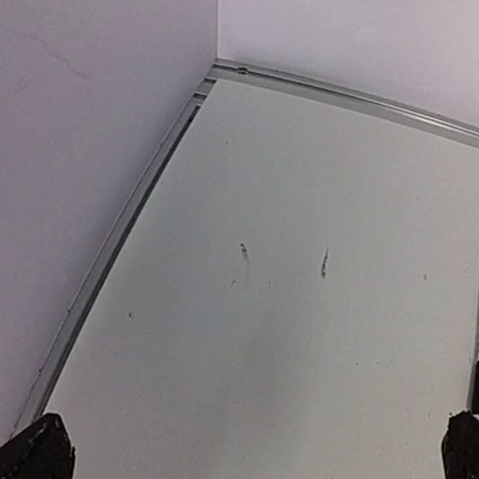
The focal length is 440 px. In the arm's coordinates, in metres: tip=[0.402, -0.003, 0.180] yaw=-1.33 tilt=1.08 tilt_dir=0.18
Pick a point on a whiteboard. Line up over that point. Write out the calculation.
Whiteboard: pixel (265, 375)
Where the gripper would land: (234, 475)
Offset right in the image ≈ 0.020 m
Offset up in the image ≈ 0.068 m
Image right, in the arm's axes = (cos(yaw), sin(yaw)) = (cos(-1.33), sin(-1.33)) = (0.238, -0.971)
Image up, in the arm's axes = (-sin(yaw), cos(yaw)) = (0.971, 0.238)
Move = offset right × image right + offset up × image up = 0.020 × (0.238, -0.971) + 0.068 × (0.971, 0.238) = (0.071, -0.003) m
Goal = tip + move = (0.402, -0.003) + (0.071, -0.003) = (0.473, -0.006) m
Distance to move = √(0.071² + (-0.003)²) = 0.071 m
Lined up already (within 0.02 m)? 0.071 ≥ 0.02, so no
